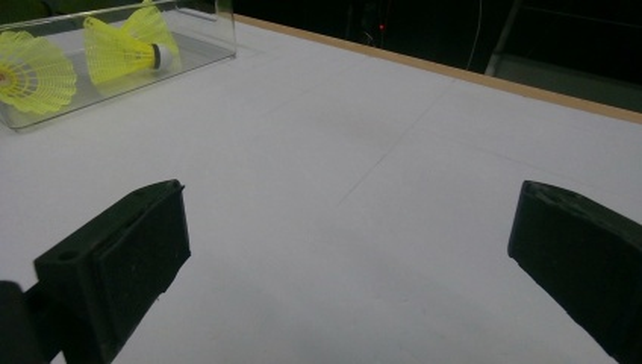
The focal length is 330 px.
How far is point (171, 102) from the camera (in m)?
0.315
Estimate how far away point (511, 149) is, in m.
0.283
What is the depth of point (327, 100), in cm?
33.6
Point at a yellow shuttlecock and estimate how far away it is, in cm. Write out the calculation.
Position in the image: (37, 69)
Endpoints: (38, 37), (38, 112)
Size in pixels = 112 - 37 = 75 px
True size ≈ 5.9 cm
Distance = focal length * true size / size in pixels = 330 * 5.9 / 75 = 26.0 cm
